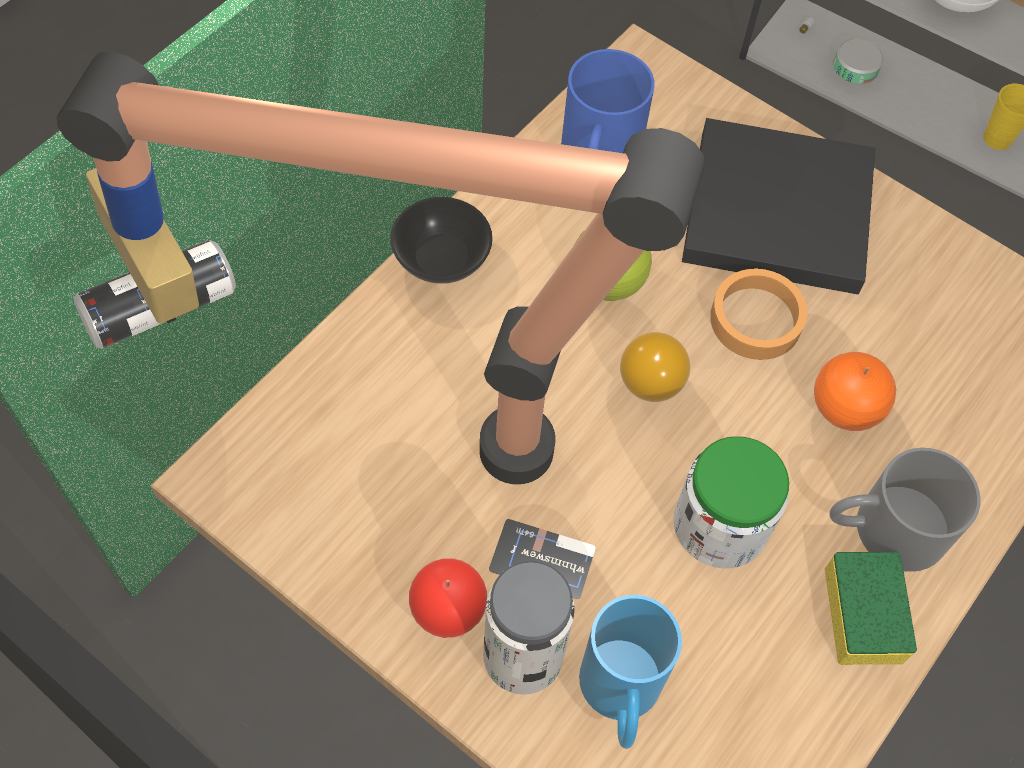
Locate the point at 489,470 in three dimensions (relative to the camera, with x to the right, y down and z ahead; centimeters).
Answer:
(-2.1, 8.0, 119.4)

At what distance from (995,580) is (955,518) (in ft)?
2.696

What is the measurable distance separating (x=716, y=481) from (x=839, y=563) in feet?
0.466

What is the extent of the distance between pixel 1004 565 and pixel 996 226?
0.631m

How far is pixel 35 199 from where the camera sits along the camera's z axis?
3.873 feet

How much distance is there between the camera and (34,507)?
75.15 inches

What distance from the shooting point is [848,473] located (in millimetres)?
1218

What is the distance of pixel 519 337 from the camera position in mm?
1010

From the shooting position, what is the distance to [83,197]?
1234 mm

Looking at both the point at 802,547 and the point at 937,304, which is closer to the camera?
the point at 802,547

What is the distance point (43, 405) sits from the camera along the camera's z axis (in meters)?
1.383

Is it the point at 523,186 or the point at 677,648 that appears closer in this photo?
the point at 523,186

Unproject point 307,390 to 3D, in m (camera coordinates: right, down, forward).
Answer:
(-0.197, 0.006, 1.239)

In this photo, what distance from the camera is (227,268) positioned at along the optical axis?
1.158 meters

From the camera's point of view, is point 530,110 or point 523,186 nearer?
point 523,186

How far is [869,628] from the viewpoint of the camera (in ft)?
3.623

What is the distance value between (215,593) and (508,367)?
0.986 metres
